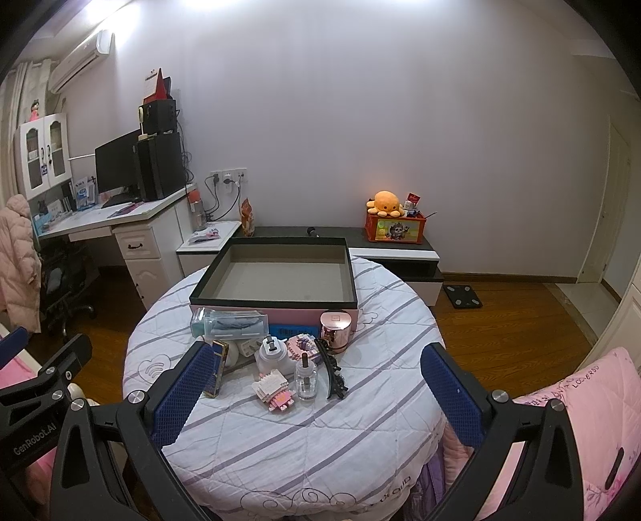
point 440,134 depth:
118.9 centimeters.
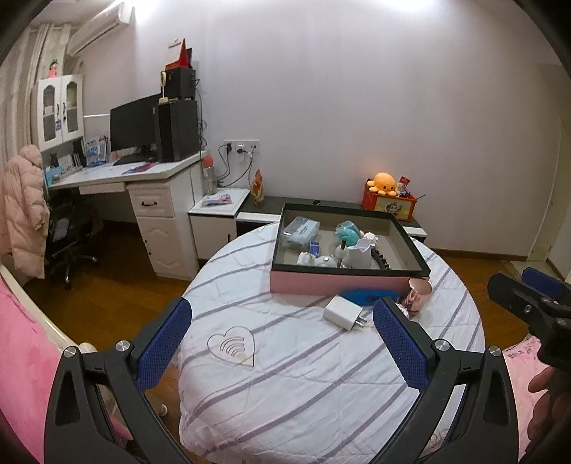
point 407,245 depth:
41.6 centimeters.
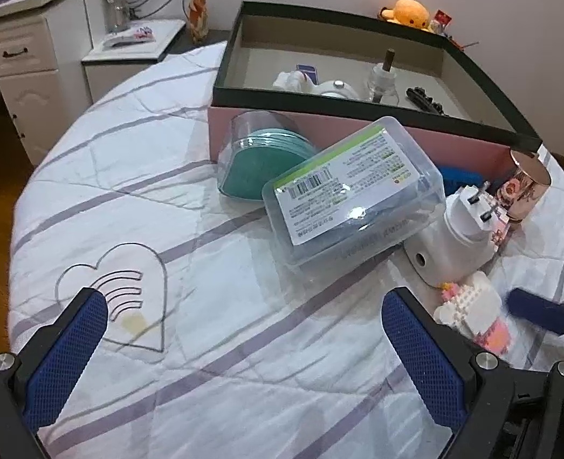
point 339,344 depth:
16.0 centimeters.
